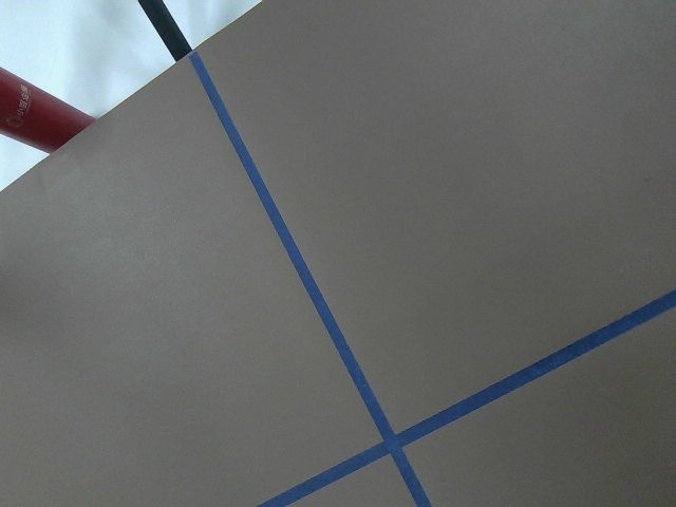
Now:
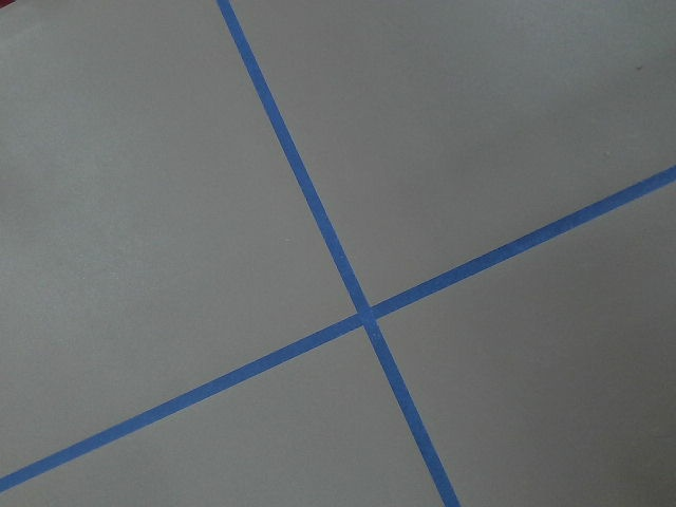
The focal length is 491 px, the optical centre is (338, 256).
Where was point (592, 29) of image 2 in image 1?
[594, 142]
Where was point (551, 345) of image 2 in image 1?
[578, 471]
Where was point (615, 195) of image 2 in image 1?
[632, 315]
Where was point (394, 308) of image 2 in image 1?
[419, 436]
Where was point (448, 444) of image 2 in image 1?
out of view
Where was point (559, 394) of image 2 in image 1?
out of view
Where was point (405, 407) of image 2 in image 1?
out of view
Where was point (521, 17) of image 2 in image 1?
[521, 135]
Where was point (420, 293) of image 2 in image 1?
[443, 420]
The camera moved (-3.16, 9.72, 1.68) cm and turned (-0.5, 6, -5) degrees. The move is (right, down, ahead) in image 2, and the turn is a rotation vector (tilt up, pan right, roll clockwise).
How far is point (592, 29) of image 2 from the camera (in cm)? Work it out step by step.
Match in image 1: (594, 142)
Lens distortion: small
Without the rotation = (594, 142) rotated by (0.5, -6, 5) degrees = (541, 163)
Shift in y = 163 - 29 = 134 px
Pixels from centre = 163 - 256 = -93 px
Depth = (focal length · move down - pixels from centre · move ahead) / shift = (491 · 9.72 - (-93) · 1.68) / 134 = (4772.52 - (-156.24)) / 134 = 4928.76 / 134 = 36.8 cm
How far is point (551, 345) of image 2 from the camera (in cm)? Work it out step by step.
Match in image 1: (578, 471)
Lens distortion: small
Without the rotation = (578, 471) rotated by (0.5, -6, 5) degrees = (498, 474)
Shift in y = 474 - 345 = 129 px
Pixels from centre = 474 - 256 = 218 px
Depth = (focal length · move down - pixels from centre · move ahead) / shift = (491 · 9.72 - 218 · 1.68) / 129 = (4772.52 - 366.24) / 129 = 4406.28 / 129 = 34.2 cm
